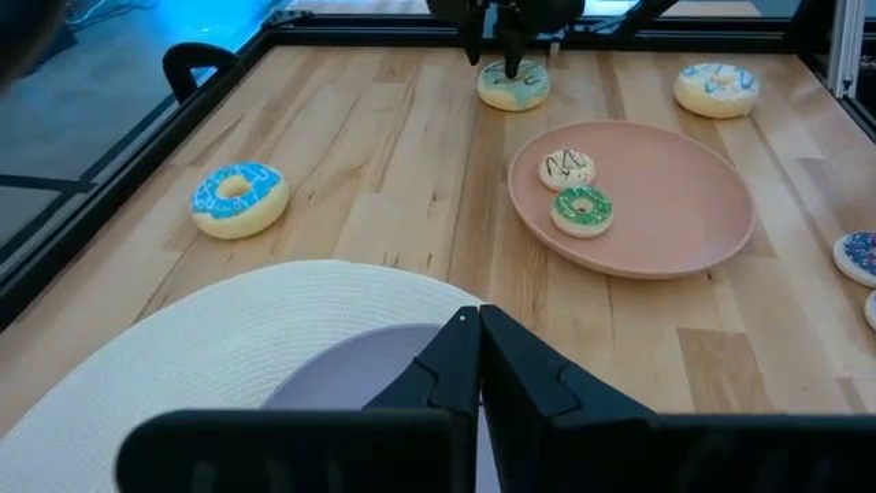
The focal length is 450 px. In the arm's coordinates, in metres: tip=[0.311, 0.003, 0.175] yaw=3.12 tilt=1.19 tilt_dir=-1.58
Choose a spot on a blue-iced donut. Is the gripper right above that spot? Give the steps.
Blue-iced donut: pixel (856, 245)
Spot straight below the gripper: below the image
Gap right in the image ≈ 0.295 m
Gap up in the image ≈ 0.177 m
Image right, in the arm's axes = (cos(yaw), sin(yaw)) = (cos(3.12), sin(3.12)) = (-1.000, 0.022)
Image up, in the arm's axes = (-sin(yaw), cos(yaw)) = (-0.022, -1.000)
Move = gap right · image right + gap up · image up = 0.295 · (-1.000, 0.022) + 0.177 · (-0.022, -1.000) = (-0.299, -0.171) m
Target = tip + move = (0.311, 0.003) + (-0.299, -0.171) = (0.012, -0.168) m
Length of the move = √((-0.299)² + (-0.171)²) = 0.344 m
Lined up (within 0.02 m)? 0.344 ≥ 0.02, so no
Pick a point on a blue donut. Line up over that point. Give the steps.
Blue donut: pixel (223, 207)
Spot straight below the gripper: below the image
Gap right in the image ≈ -0.197 m
Gap up in the image ≈ 0.231 m
Image right, in the arm's axes = (cos(yaw), sin(yaw)) = (cos(3.12), sin(3.12)) = (-1.000, 0.022)
Image up, in the arm's axes = (-sin(yaw), cos(yaw)) = (-0.022, -1.000)
Move = gap right · image right + gap up · image up = -0.197 · (-1.000, 0.022) + 0.231 · (-0.022, -1.000) = (0.192, -0.235) m
Target = tip + move = (0.311, 0.003) + (0.192, -0.235) = (0.503, -0.232) m
Length of the move = √(0.192² + (-0.235)²) = 0.303 m
Lined up before moving (within 0.02 m)? 0.303 ≥ 0.02, so no
